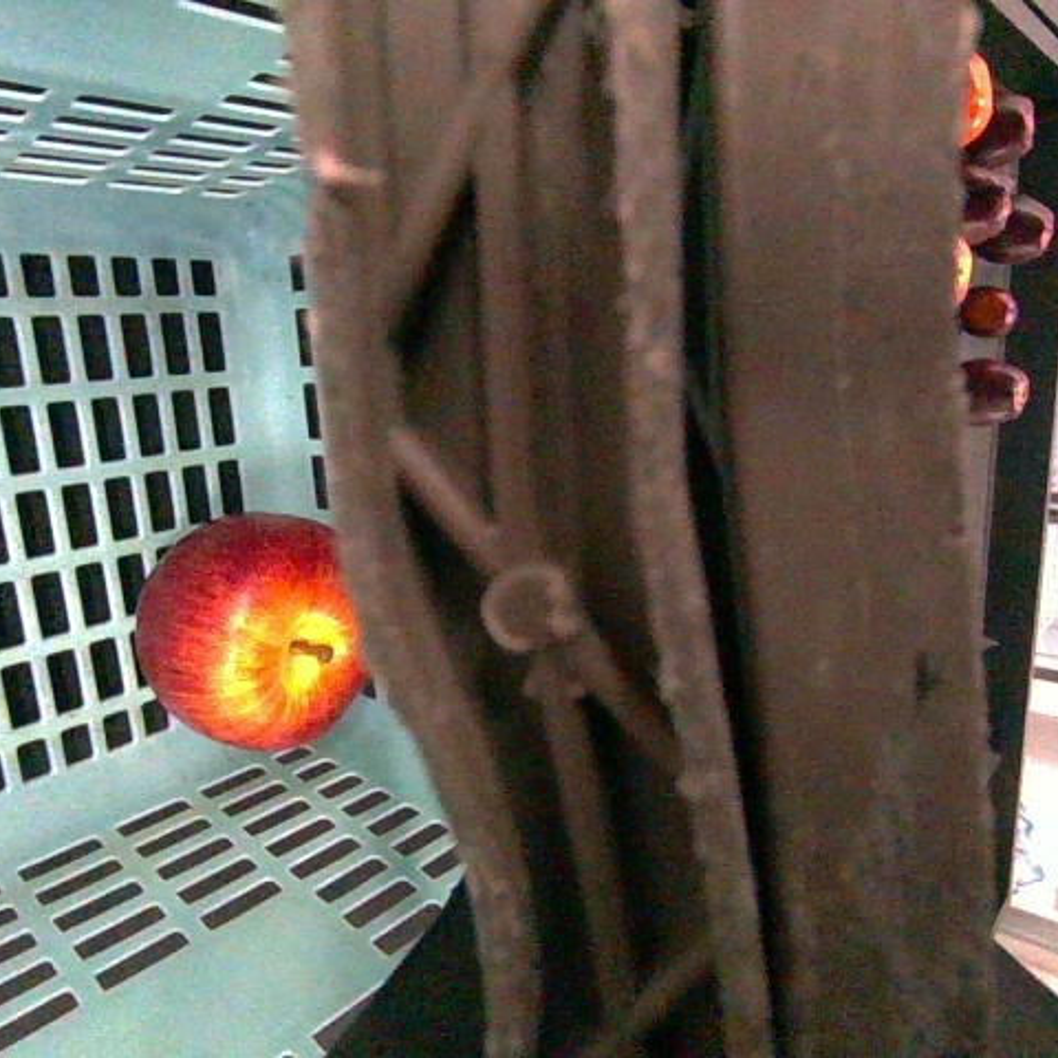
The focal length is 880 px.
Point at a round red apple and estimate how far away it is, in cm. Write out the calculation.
Pixel: (245, 618)
Edge pixels: (213, 520), (278, 747)
Size in pixels = √((278 - 213)² + (747 - 520)²) = 236 px
True size ≈ 7.9 cm
Distance from the camera = focal length × true size / size in pixels = 880 × 7.9 / 236 = 29.5 cm
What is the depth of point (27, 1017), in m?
0.23
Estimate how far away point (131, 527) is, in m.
0.30
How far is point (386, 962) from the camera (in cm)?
25.4
